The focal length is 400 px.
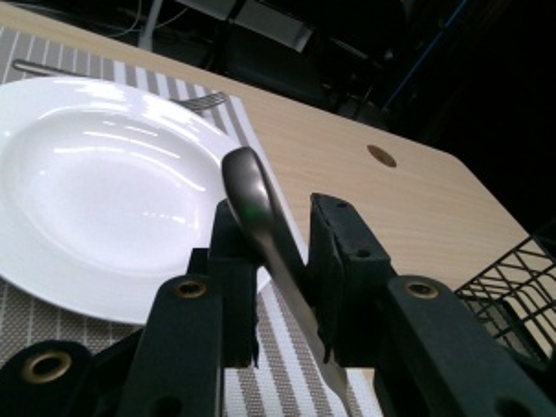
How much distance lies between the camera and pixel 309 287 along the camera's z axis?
3.55 inches

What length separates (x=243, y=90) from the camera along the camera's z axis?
516 mm

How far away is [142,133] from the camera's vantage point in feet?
1.002

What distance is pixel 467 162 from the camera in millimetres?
1573

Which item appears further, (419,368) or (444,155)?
(444,155)

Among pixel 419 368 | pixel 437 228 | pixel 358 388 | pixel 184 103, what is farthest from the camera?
pixel 437 228

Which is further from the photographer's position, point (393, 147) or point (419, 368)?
point (393, 147)

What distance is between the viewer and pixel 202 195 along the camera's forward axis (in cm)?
30.7

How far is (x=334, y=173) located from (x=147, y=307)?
1.044 feet

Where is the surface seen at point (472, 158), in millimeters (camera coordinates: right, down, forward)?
(732, -187, 1556)

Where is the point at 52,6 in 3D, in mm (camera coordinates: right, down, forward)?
(-1098, -983, 1853)

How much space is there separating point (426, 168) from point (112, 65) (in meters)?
0.471

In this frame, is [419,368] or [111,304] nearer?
[419,368]

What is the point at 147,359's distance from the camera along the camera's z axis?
0.178 feet

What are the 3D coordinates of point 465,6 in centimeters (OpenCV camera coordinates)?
(97.3, -105.5, 214.3)

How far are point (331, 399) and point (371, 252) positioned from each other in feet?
0.652

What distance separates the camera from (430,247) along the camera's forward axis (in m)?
0.453

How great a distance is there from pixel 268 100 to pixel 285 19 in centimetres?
168.9

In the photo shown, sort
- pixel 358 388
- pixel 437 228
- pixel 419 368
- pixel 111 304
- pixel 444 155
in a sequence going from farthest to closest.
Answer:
pixel 444 155, pixel 437 228, pixel 358 388, pixel 111 304, pixel 419 368

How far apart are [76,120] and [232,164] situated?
9.62 inches

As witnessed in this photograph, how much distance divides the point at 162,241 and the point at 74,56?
0.799 ft

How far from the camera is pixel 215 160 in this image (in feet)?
1.039

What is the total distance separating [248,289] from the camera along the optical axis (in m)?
0.077
